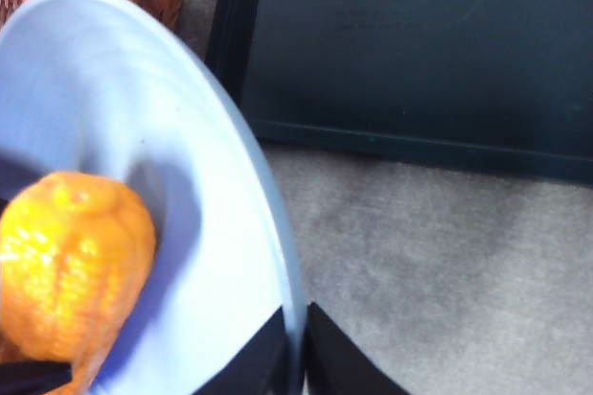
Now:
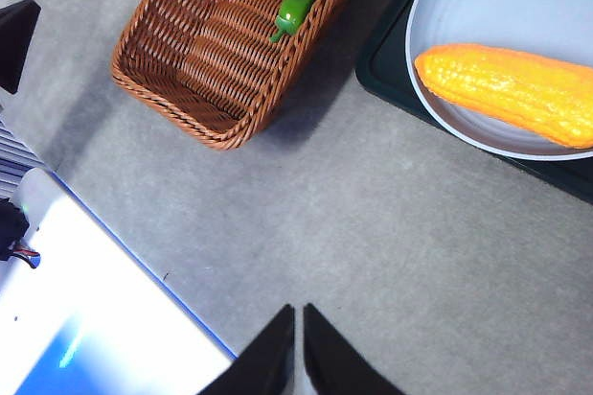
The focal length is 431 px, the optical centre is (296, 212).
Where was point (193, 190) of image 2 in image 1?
hidden
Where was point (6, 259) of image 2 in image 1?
out of view
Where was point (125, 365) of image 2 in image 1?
out of view
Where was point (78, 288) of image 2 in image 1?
out of view
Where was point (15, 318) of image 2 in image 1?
out of view
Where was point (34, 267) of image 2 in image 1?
out of view
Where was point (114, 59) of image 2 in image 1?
out of view
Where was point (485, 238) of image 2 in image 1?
[423, 282]
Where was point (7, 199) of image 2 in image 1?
out of view
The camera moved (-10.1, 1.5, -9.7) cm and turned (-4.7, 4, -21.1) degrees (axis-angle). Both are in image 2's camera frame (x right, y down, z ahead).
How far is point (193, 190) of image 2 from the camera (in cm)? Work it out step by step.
In image 1: hidden, so can't triangulate
Depth: about 42.8 cm
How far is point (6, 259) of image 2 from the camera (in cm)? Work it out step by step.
In image 1: out of view, so can't triangulate
Depth: about 51.5 cm
